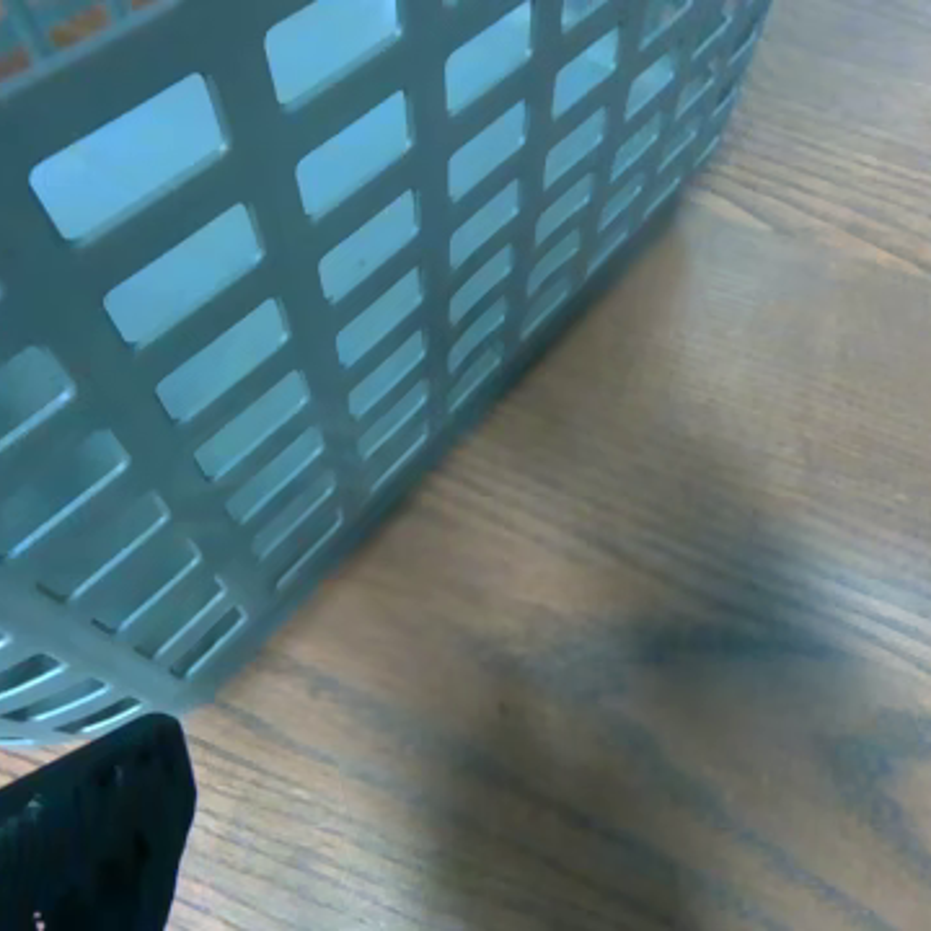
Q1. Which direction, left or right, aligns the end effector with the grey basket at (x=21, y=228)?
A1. left

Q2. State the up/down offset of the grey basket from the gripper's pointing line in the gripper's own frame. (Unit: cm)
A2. up by 5.4 cm

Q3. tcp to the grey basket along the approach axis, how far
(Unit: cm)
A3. 3.1 cm

